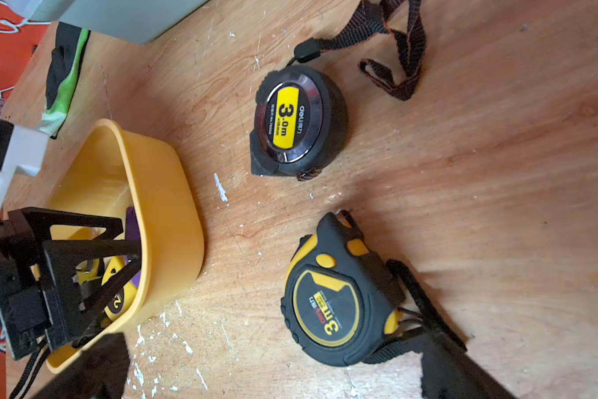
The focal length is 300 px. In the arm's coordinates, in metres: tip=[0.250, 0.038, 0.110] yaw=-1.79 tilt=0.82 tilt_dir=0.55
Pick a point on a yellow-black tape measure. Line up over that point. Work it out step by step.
Yellow-black tape measure: pixel (336, 291)
Spot straight below the gripper: (358, 304)
Offset right in the picture ≈ -0.011 m
Offset up in the picture ≈ 0.004 m
Picture right, in the arm's axes = (cos(yaw), sin(yaw)) = (cos(-1.79), sin(-1.79)) = (-0.217, -0.976)
Picture up, in the arm's axes = (-sin(yaw), cos(yaw)) = (0.976, -0.217)
Move = offset right · picture right + offset up · picture up = -0.011 · (-0.217, -0.976) + 0.004 · (0.976, -0.217) = (0.006, 0.010) m
Goal = tip + move = (0.250, 0.038) + (0.006, 0.010) = (0.256, 0.048) m
Distance to move = √(0.006² + 0.010²) = 0.012 m
Lined up before the move (within 0.02 m)? 0.012 < 0.02, so yes
